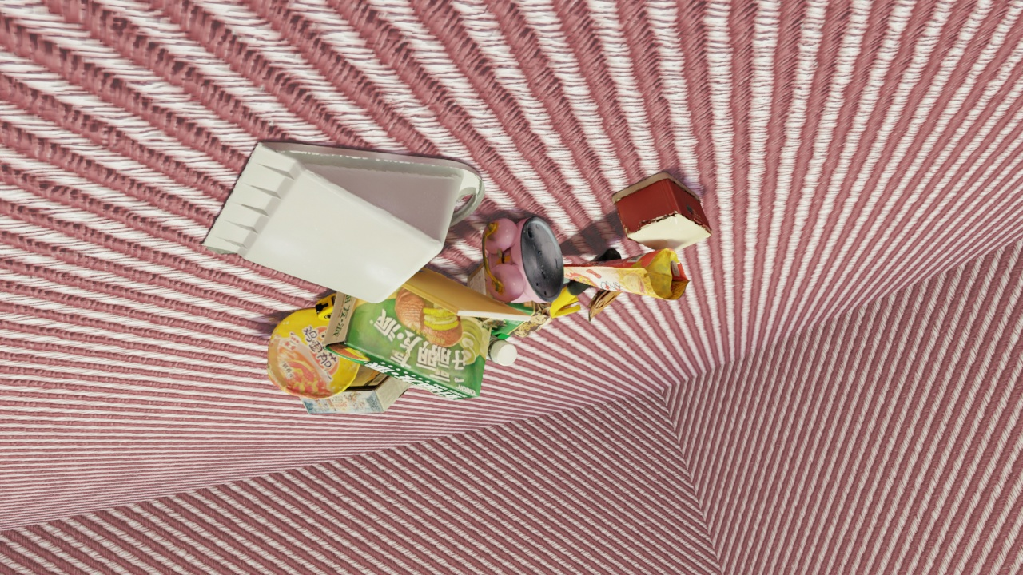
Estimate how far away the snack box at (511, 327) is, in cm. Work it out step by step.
Opposite edges: (469, 276), (549, 322)
Physical size: about 14.4 cm
Apparent size = sqrt((549 - 469)^2 + (322 - 276)^2) = 92 px
Focal length: about 730 px
Distance from the camera = focal length * physical size / apparent size = 730 * 14.4 / 92 = 114.3 cm
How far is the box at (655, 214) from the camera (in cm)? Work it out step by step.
Opposite edges: (623, 229), (698, 198)
Physical size: about 11.5 cm
Apparent size = sqrt((698 - 623)^2 + (229 - 198)^2) = 81 px
Distance from the camera = focal length * physical size / apparent size = 730 * 11.5 / 81 = 103.6 cm
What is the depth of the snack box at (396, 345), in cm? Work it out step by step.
Opposite edges: (331, 314), (484, 366)
Physical size: about 22.8 cm
Apparent size = sqrt((484 - 331)^2 + (366 - 314)^2) = 162 px
Distance from the camera = focal length * physical size / apparent size = 730 * 22.8 / 162 = 102.7 cm
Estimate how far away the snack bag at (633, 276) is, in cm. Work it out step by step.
Opposite edges: (564, 265), (687, 284)
Physical size: about 18.9 cm
Apparent size = sqrt((687 - 564)^2 + (284 - 265)^2) = 124 px
Distance from the camera = focal length * physical size / apparent size = 730 * 18.9 / 124 = 111.3 cm
